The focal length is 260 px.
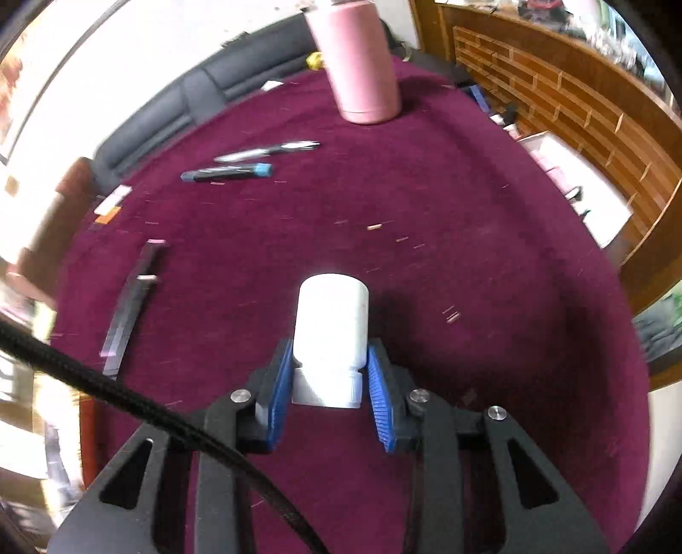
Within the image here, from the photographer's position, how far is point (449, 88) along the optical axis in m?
0.239

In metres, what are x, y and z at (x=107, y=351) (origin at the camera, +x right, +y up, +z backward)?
(-0.237, -0.074, -0.204)

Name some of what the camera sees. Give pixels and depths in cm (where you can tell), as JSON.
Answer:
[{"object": "pink flask", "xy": [358, 64], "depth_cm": 18.6}, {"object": "pen", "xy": [273, 149], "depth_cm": 26.4}, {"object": "blue-capped marker", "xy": [226, 173], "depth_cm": 27.0}, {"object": "white pill bottle", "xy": [333, 324], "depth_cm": 11.0}, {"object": "white box", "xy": [580, 188]}]

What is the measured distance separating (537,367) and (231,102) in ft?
4.399

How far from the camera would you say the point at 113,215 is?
39.8cm

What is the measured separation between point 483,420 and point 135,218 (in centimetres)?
47.2

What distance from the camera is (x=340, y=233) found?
18.7 cm

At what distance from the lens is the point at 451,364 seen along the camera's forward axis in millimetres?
126

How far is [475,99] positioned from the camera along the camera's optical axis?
2.147 feet

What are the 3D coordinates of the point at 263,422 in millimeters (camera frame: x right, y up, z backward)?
(-19, -42, -70)

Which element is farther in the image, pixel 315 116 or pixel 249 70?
pixel 249 70

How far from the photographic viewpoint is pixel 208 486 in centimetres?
4.2

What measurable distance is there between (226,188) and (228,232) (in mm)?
73

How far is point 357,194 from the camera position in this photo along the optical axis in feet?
0.653

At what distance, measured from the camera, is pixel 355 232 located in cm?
18.3

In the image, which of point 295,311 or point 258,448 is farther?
point 295,311

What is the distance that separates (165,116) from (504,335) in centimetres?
145.8

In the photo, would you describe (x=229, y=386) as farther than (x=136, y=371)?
No
